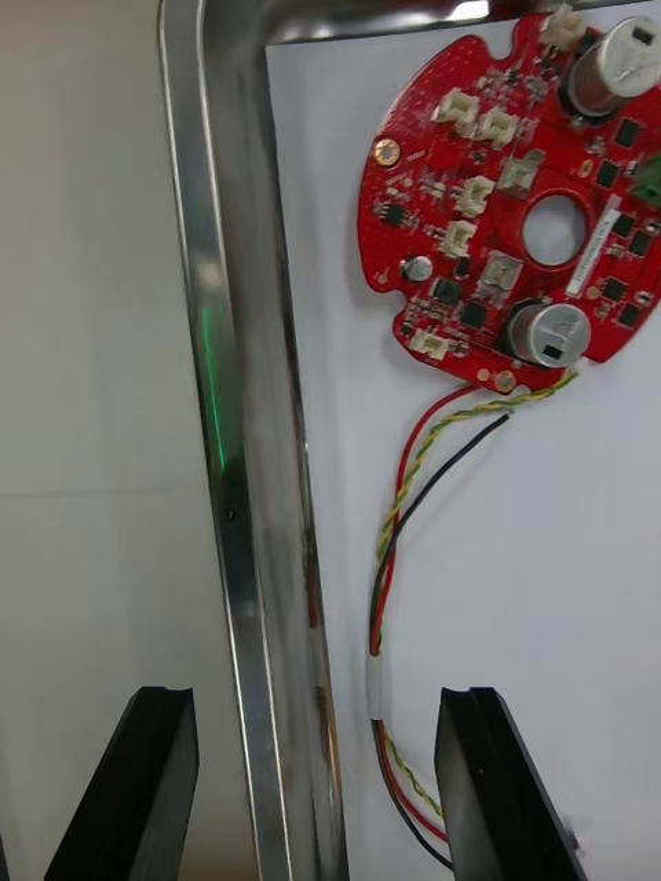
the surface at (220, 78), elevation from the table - 22 mm.
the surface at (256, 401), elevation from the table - 21 mm.
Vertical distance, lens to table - 167 mm.
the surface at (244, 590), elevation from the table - 30 mm.
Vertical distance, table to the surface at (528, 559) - 0 mm.
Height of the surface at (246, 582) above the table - 30 mm.
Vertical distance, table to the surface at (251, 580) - 30 mm.
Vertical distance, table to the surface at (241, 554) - 30 mm.
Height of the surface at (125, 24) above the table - 0 mm.
